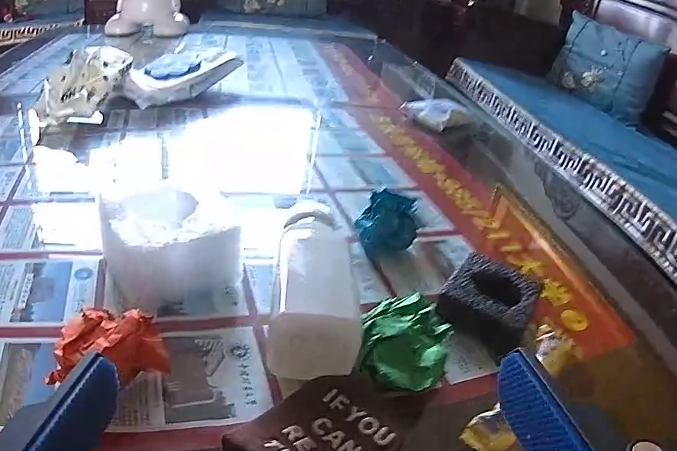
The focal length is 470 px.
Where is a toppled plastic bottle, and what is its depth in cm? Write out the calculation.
Position in the image: (314, 301)
Endpoints: (274, 305), (359, 305)
Apparent size = 359 − 274 = 85 px
Physical size ≈ 4.6 cm
Distance from the camera = focal length × physical size / apparent size = 470 × 4.6 / 85 = 25.4 cm
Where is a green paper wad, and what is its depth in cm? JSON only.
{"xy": [401, 339], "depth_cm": 26.3}
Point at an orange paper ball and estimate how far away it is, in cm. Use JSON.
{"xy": [110, 343], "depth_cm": 22.0}
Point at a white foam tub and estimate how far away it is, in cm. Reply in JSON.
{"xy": [173, 248], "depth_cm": 28.1}
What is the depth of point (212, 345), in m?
0.280
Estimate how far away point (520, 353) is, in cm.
10.4
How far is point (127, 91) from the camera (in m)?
0.593
